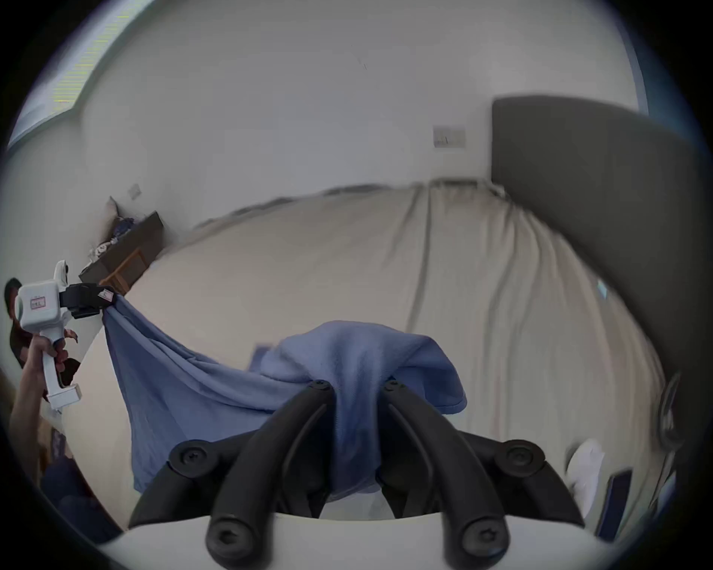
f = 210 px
Q: Can you see whether the spot at pixel (260, 149) or the spot at pixel (419, 256) is farther from the camera?
a) the spot at pixel (419, 256)
b) the spot at pixel (260, 149)
A: b) the spot at pixel (260, 149)
Q: How far does the camera sit from the spot at pixel (191, 188)?
a) 39.9in
b) 23.5in
A: a) 39.9in
Q: Estimate, in the real 3D scene, the distance from the spot at pixel (365, 168) to the spot at pixel (462, 237).
a) 5.9in
b) 27.3in
c) 2.7in
d) 12.7in
A: b) 27.3in
Q: Order the spot at pixel (365, 168) and the spot at pixel (462, 237) by distance to the camera: which is closest?
a) the spot at pixel (462, 237)
b) the spot at pixel (365, 168)
A: a) the spot at pixel (462, 237)
Q: What is the distance between the camera and the spot at pixel (409, 162)?
a) 23.8in
b) 38.0in
c) 9.4in
d) 15.0in
A: b) 38.0in
Q: How far back from the lens is the spot at pixel (286, 294)?
a) 18.9in
b) 191.2in
c) 88.4in
d) 40.9in
A: a) 18.9in
